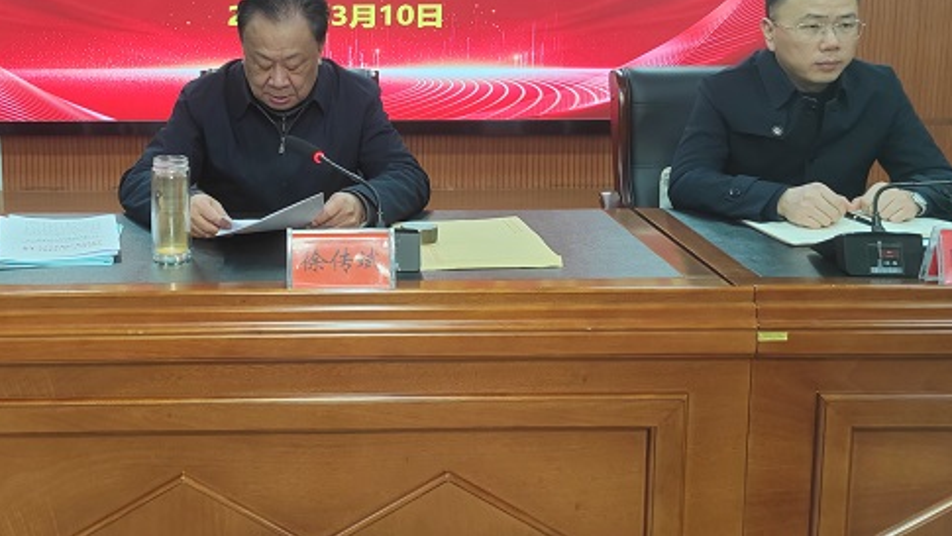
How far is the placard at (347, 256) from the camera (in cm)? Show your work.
Opposite edges: (287, 259), (394, 259)
Real size: about 17.3 cm
Size in the image = 394 - 287 = 107 px
Focal length: about 1230 px
Depth = focal length * real size / size in the image = 1230 * 17.3 / 107 = 198.9 cm
